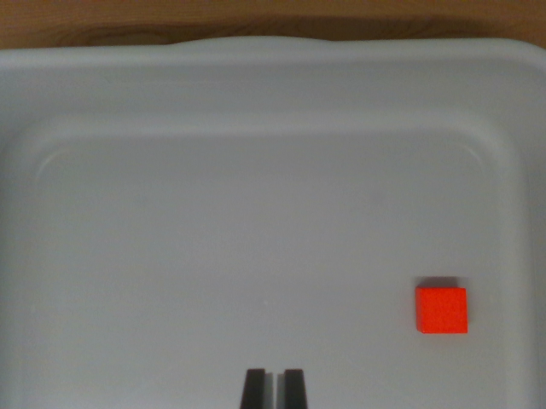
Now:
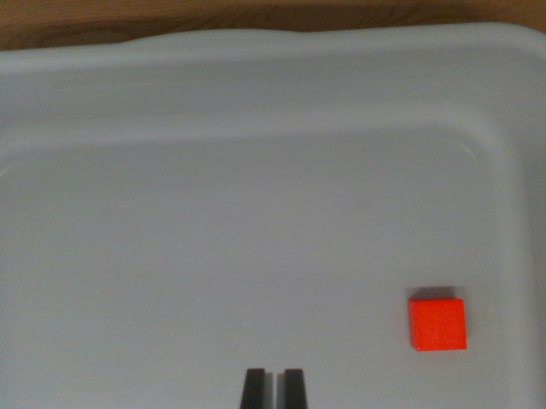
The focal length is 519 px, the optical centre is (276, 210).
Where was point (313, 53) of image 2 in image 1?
[340, 59]
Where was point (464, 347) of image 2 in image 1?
[465, 331]
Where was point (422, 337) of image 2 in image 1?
[427, 321]
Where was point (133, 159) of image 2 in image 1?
[169, 151]
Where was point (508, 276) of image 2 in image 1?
[507, 269]
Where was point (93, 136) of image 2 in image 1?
[134, 129]
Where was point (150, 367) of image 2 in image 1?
[178, 340]
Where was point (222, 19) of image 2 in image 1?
[254, 26]
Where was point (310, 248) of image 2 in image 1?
[327, 237]
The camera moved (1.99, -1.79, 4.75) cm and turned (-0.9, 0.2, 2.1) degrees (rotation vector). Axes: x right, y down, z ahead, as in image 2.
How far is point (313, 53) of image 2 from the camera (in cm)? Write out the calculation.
Same point in image 1: (340, 59)
Lens distortion: small
Without the rotation = (340, 59) rotated by (0.9, -0.2, -2.1) degrees = (333, 48)
Shift in x = 333 - 313 = 20 px
Pixels from centre = 333 - 276 = 57 px
Depth = (focal length * move right - pixels from centre * move ahead) / shift = (519 * 1.99 - 57 * 4.75) / 20 = (1032.81 - 270.75) / 20 = 762.06 / 20 = 38.1 cm
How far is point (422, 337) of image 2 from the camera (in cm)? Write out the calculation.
Same point in image 1: (427, 321)
Lens distortion: small
Without the rotation = (427, 321) rotated by (0.9, -0.2, -2.1) degrees = (428, 307)
Shift in y = 307 - 337 = -30 px
Pixels from centre = 307 - 210 = 97 px
Depth = (focal length * move down - pixels from centre * move ahead) / shift = (519 * (-1.79) - 97 * 4.75) / (-30) = (-929.01 - 460.75) / (-30) = -1389.76 / (-30) = 46.3 cm
